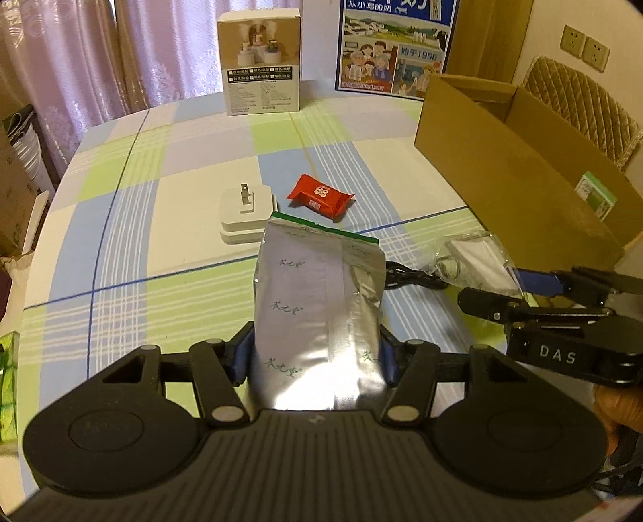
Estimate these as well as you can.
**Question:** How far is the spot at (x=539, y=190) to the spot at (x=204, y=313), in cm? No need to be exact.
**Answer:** 35

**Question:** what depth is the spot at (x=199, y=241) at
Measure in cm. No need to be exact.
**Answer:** 31

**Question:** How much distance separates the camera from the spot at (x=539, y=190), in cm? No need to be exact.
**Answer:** 23

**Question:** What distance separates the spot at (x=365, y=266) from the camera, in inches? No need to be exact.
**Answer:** 6

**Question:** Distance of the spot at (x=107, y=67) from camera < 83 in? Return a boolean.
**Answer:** True

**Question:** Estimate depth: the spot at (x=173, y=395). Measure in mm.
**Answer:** 208

